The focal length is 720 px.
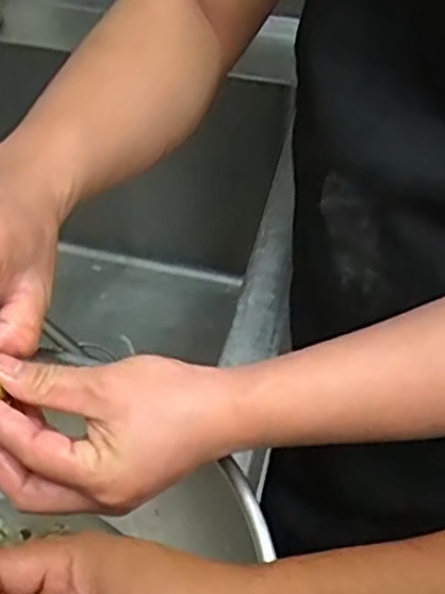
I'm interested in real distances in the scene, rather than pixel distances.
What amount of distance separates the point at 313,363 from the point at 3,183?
0.204m

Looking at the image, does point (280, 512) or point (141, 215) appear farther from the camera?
point (141, 215)

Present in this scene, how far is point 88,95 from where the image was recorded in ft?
1.625

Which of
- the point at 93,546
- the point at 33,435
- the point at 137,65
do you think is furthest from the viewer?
the point at 137,65

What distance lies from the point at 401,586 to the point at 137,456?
5.72 inches

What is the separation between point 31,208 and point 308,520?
435mm

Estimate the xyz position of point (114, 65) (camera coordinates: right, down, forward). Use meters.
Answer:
(-0.074, -0.155, 0.514)

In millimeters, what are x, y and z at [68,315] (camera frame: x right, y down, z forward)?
(-228, 29, 1069)

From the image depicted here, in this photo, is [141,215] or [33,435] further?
[141,215]

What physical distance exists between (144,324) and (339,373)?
732 millimetres

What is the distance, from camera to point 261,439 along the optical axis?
388 mm

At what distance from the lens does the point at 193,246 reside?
116.8 cm

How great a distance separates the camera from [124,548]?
0.312 meters

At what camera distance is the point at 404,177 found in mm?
441

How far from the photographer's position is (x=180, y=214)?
1137mm

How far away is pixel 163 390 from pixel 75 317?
71.4cm

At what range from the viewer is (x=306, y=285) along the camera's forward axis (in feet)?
1.928

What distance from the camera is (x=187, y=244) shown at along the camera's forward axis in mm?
1165

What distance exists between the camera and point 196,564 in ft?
1.033

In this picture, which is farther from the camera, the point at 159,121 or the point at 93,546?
the point at 159,121

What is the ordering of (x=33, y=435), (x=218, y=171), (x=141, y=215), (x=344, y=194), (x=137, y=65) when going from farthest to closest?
(x=141, y=215) → (x=218, y=171) → (x=137, y=65) → (x=344, y=194) → (x=33, y=435)

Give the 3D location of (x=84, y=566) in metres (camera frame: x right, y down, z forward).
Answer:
(-0.062, 0.122, 0.311)
